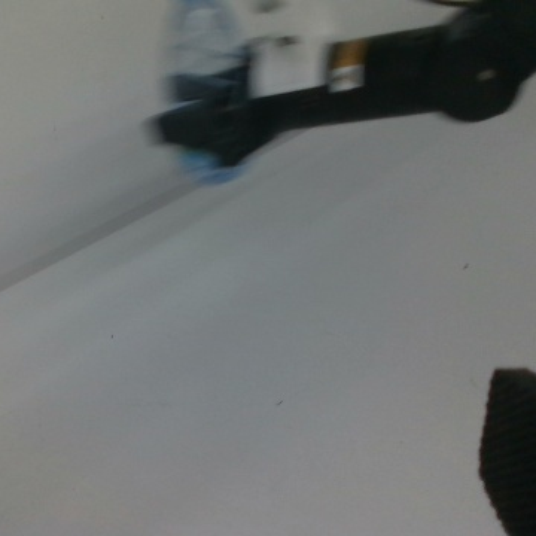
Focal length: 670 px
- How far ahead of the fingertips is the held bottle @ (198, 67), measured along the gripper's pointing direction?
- 38.6 cm more.
